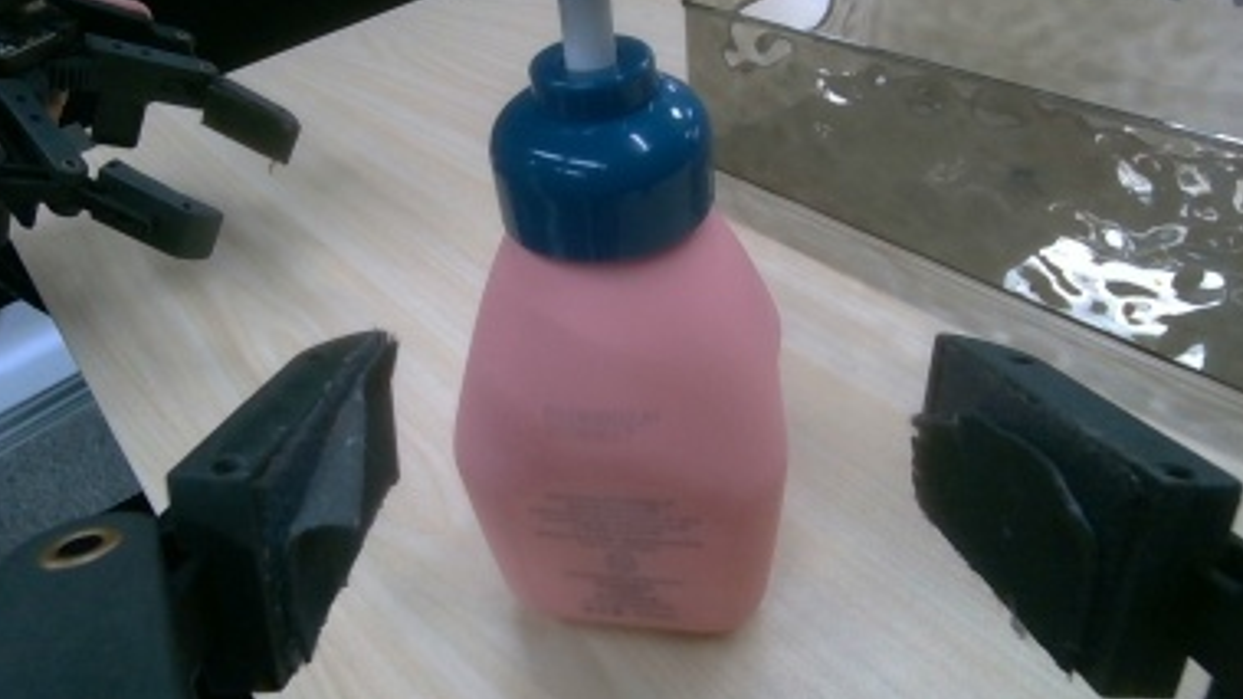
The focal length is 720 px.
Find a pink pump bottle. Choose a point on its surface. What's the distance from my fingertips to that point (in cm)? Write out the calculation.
Where the fingertips would meet: at (645, 363), depth: about 11.2 cm
Pink pump bottle: at (621, 441), depth: about 12.8 cm
Ahead = object depth - fingertip depth = 12.8 - 11.2 = 1.6 cm
Right of the fingertips: about -0.3 cm
Down from the fingertips: about 1.5 cm
Total distance = sqrt(ahead^2 + right^2 + down^2) = sqrt(1.6^2 + (-0.3)^2 + 1.5^2) = 2.2 cm
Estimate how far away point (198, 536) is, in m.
0.064
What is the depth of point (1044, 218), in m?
0.228
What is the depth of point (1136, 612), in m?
0.066
